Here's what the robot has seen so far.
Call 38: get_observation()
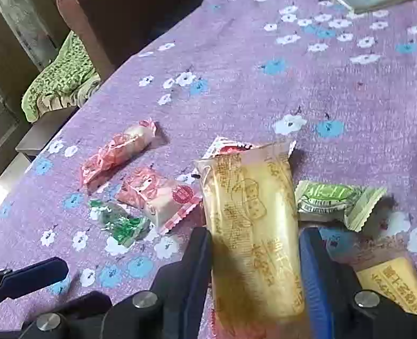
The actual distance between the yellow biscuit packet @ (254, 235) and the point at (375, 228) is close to 84 mm.
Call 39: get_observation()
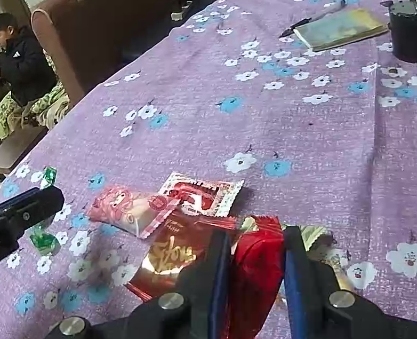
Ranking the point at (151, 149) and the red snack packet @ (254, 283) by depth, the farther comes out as the point at (151, 149).
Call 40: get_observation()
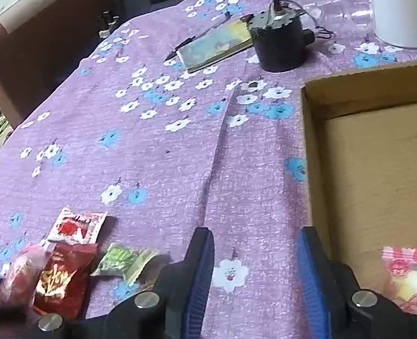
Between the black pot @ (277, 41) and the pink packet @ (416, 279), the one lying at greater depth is the black pot.
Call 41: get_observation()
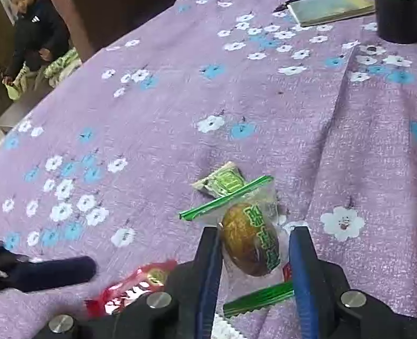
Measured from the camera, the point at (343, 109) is 240 mm away.
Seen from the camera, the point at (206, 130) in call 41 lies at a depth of 282 mm.
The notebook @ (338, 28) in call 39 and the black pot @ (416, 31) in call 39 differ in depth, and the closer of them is the black pot.
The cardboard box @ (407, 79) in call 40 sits 214 mm from the camera.
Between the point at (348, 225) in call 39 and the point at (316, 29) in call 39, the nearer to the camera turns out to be the point at (348, 225) in call 39.
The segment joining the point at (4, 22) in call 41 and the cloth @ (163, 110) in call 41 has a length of 3178 mm.
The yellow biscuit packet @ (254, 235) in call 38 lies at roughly 119 mm from the camera.
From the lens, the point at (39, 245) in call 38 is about 282 mm away.
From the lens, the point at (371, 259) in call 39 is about 167 mm away.
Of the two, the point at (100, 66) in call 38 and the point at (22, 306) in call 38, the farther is the point at (100, 66) in call 38.
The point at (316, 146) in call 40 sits 235 mm from the camera.
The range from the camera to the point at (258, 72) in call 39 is 367 mm.
